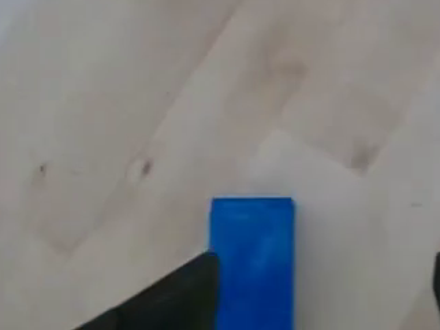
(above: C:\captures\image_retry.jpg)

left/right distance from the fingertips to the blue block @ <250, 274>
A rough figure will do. 2 centimetres to the left.
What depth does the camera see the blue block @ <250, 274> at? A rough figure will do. 17 centimetres.
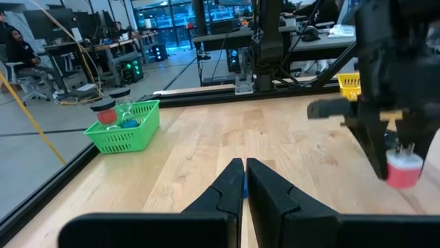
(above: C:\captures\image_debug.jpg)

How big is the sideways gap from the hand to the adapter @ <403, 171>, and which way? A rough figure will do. 19 centimetres to the right.
